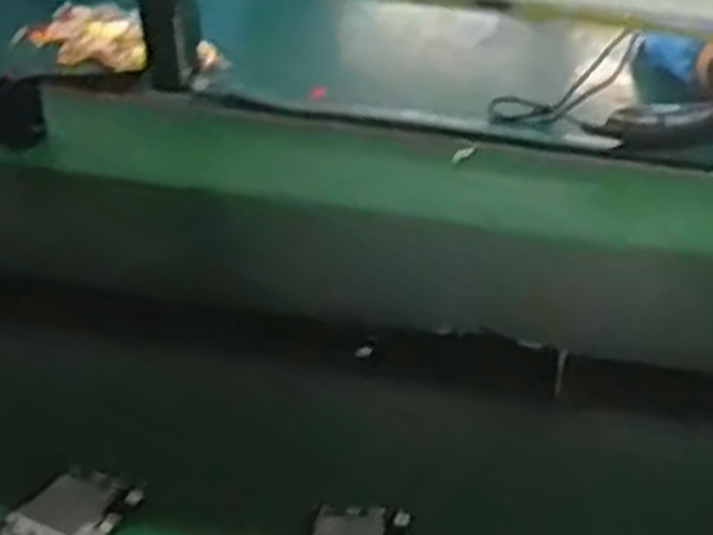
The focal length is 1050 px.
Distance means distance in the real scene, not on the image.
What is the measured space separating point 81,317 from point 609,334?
0.458 m

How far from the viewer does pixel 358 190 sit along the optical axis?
3.453ft

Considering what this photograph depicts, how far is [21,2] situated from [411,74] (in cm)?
48.4

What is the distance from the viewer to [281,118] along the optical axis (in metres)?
1.103

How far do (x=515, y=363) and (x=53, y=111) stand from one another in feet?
1.845

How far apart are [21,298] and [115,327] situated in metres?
0.077

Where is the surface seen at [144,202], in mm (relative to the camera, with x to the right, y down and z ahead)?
(-175, -58, 986)

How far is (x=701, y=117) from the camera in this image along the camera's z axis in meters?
0.997

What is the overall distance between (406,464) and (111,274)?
349 millimetres

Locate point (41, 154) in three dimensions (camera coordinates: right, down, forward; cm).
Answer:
(-29.2, -11.2, 111.5)

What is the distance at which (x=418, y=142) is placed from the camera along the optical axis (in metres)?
1.051

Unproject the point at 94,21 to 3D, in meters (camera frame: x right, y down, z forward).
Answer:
(-0.273, -0.272, 1.238)

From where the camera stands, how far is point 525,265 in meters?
0.937

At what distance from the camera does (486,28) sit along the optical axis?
129.4 centimetres

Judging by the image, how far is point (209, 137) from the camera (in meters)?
1.112

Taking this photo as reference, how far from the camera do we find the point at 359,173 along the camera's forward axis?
1.059m

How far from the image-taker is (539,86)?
1327 millimetres

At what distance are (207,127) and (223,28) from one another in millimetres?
233
